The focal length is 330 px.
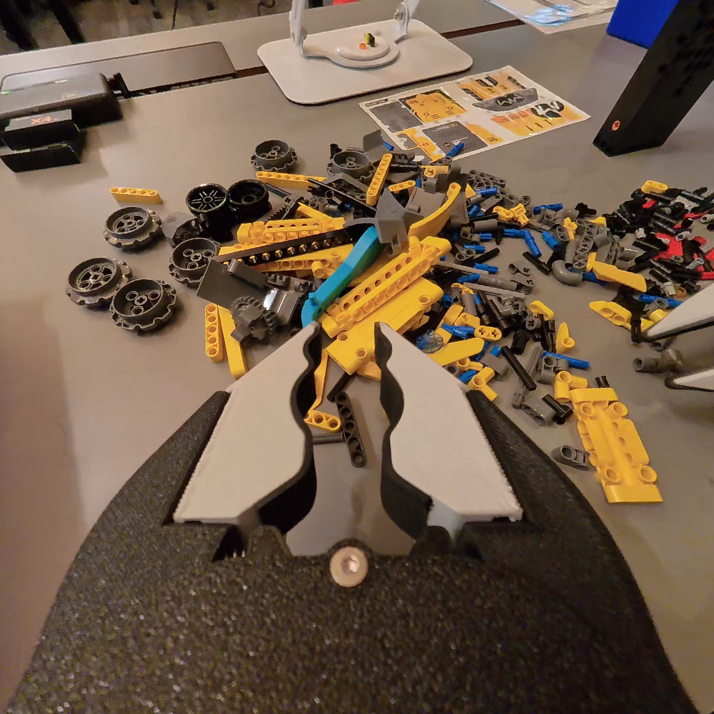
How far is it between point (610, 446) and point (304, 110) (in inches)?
15.38

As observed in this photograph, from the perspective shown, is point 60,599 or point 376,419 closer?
point 60,599

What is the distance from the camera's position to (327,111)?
1.101 feet

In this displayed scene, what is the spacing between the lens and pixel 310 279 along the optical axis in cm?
22.5

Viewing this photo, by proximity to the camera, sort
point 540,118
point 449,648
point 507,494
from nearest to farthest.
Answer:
point 449,648
point 507,494
point 540,118

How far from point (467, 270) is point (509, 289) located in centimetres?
3.0

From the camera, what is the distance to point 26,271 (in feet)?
0.75

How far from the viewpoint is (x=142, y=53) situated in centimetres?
40.8

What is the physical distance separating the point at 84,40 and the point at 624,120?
203.5cm

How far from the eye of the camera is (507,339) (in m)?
0.20

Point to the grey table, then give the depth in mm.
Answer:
[90, 391], 185 mm

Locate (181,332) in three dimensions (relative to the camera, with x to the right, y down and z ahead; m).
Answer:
(-0.111, -0.016, 0.204)

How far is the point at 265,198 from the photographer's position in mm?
242

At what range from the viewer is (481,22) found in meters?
0.45

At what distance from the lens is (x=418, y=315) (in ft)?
0.61

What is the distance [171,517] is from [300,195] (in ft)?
0.88

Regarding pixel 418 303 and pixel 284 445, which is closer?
pixel 284 445

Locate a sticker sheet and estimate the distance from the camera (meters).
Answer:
(476, 110), 0.335 meters

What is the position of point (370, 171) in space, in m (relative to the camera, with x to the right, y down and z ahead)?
(0.011, -0.157, 0.275)
